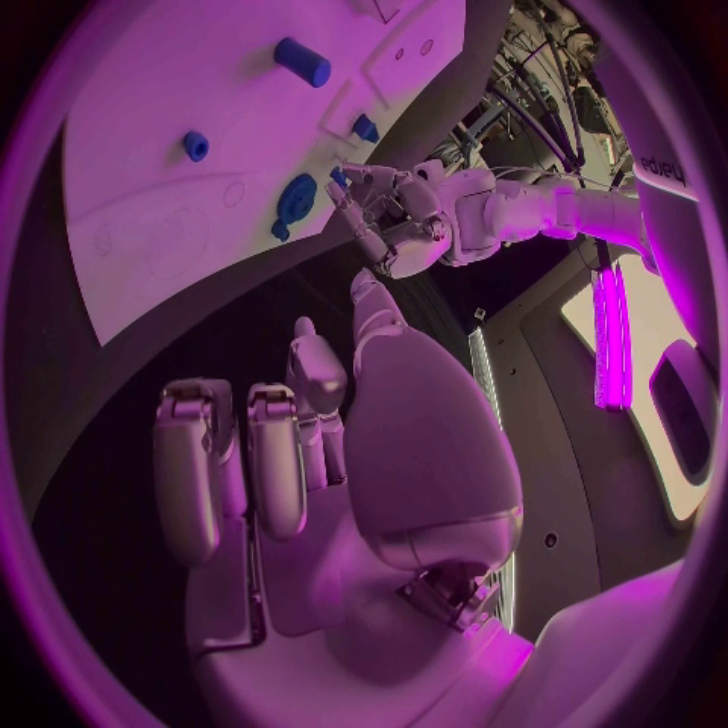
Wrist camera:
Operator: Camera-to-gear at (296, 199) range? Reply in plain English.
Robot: The gear at (296, 199) has a depth from the camera of 21.8 centimetres.
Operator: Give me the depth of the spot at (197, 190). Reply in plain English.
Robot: Along the camera's viewing axis, the spot at (197, 190) is 11.0 centimetres out.
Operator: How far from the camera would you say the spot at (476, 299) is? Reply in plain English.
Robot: The camera is separated from the spot at (476, 299) by 285.5 centimetres.
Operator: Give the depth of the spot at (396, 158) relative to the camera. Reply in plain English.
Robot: From the lens, the spot at (396, 158) is about 39.3 centimetres away.
